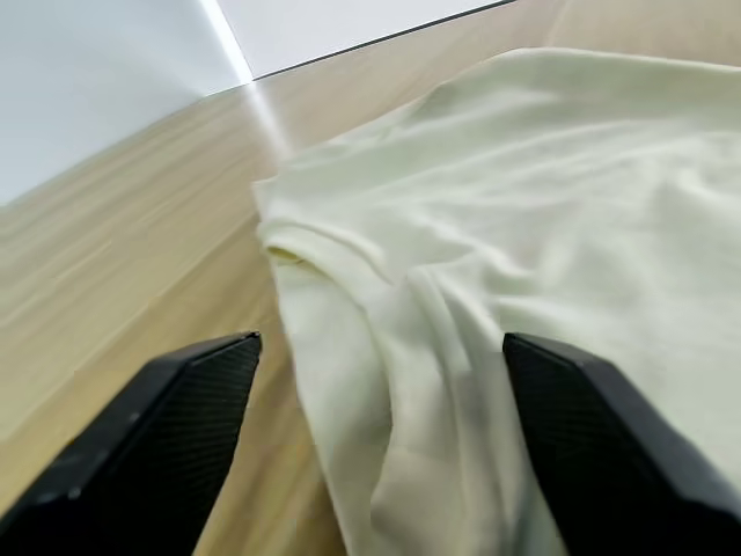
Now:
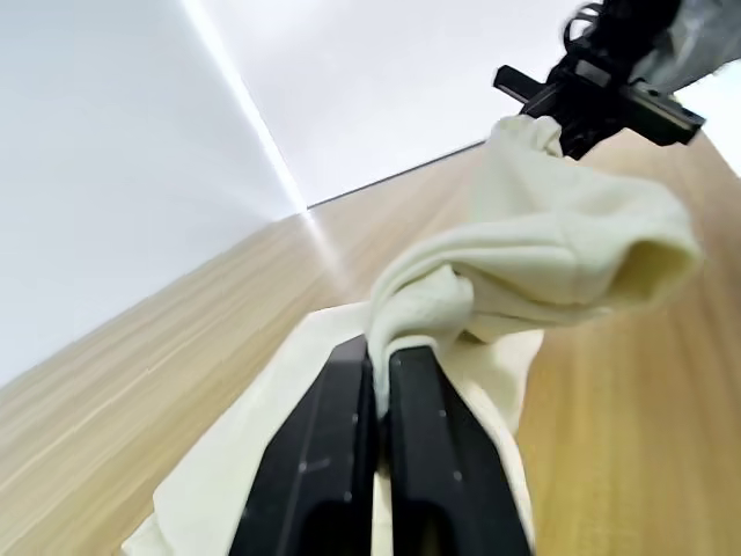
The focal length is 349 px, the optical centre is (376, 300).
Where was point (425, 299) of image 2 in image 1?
moved
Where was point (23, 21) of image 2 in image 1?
out of view
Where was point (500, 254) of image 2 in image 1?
moved
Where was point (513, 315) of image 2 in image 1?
moved
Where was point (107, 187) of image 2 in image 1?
out of view
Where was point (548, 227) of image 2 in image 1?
moved
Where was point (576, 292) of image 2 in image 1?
moved
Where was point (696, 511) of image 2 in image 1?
out of view
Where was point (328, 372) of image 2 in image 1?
on the gripper
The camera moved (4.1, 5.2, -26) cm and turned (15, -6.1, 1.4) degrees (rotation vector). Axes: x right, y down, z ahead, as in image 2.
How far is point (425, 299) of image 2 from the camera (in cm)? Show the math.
In image 1: it moved, so can't triangulate
Estimated depth: about 8.3 cm
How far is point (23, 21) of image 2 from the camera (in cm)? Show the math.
In image 1: out of view, so can't triangulate
Estimated depth: about 53.8 cm
